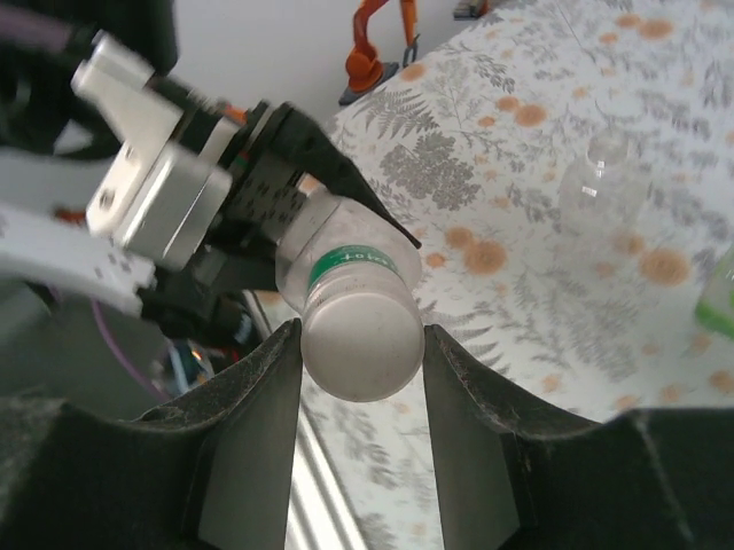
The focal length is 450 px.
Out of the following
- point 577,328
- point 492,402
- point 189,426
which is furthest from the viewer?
point 577,328

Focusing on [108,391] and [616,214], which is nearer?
[616,214]

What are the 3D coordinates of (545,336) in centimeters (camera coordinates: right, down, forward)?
(17.3, 6.2, 44.2)

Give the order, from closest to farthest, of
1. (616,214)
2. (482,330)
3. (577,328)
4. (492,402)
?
(492,402)
(616,214)
(577,328)
(482,330)

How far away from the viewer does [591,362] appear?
416 millimetres

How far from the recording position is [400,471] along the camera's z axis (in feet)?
1.389

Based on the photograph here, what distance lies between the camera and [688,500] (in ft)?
0.106

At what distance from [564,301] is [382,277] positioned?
0.361 meters

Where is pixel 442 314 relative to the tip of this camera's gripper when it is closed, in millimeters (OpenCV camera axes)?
(81, 26, 340)

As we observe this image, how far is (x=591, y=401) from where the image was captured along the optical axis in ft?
1.312

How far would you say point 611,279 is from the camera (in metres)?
0.448

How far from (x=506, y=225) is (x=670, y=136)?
208mm

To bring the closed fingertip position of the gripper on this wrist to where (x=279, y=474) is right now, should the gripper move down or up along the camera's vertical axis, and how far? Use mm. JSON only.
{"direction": "down", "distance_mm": 29}

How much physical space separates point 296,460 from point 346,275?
1.225 feet

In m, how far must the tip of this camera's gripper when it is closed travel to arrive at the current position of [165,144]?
0.091

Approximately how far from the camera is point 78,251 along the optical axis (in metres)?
0.413

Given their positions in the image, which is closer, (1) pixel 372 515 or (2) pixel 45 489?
(2) pixel 45 489

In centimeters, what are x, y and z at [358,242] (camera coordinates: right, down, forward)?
(-0.5, -1.3, 19.4)

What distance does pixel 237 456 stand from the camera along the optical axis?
7.3cm

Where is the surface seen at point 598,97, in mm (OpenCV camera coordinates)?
(289, -222, 565)

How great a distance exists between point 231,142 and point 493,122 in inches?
19.23

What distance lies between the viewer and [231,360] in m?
0.535

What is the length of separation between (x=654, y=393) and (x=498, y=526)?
15.54 inches

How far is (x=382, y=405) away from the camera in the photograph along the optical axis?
46.1 cm

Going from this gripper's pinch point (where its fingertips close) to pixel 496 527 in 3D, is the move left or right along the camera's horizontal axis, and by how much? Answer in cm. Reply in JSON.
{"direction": "right", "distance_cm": 2.2}

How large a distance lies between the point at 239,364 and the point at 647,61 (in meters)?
0.671

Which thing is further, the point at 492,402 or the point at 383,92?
the point at 383,92
